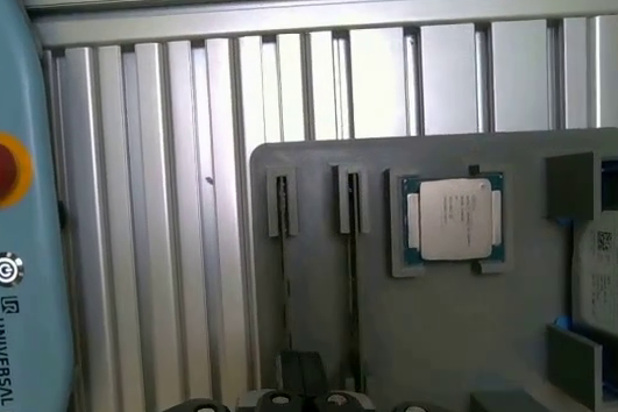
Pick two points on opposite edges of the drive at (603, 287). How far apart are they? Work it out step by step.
Real size ≈ 5.8 cm
Edges: (603, 212), (603, 329)
Size in pixels = 329 - 212 = 117 px
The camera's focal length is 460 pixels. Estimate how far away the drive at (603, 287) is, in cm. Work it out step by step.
Depth = focal length * real size / size in pixels = 460 * 5.8 / 117 = 22.8 cm
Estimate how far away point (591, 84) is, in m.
0.254
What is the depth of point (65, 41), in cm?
25.8
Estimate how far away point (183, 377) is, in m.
0.266
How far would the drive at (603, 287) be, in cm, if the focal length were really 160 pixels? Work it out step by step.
Depth = focal length * real size / size in pixels = 160 * 5.8 / 117 = 7.9 cm
